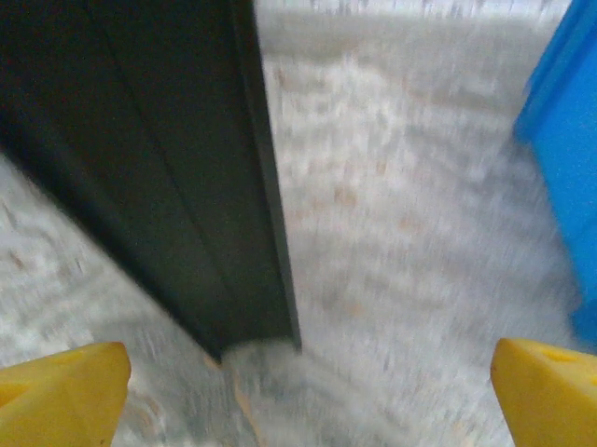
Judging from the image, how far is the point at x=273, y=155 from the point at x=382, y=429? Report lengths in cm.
roughly 14 centimetres

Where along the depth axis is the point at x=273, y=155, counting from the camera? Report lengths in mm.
roughly 76 millimetres

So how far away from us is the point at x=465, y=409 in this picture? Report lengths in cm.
roughly 16 centimetres

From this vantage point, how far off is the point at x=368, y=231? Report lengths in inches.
roughly 9 inches

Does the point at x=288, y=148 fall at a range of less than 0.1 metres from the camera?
no

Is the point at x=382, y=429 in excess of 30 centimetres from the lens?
no

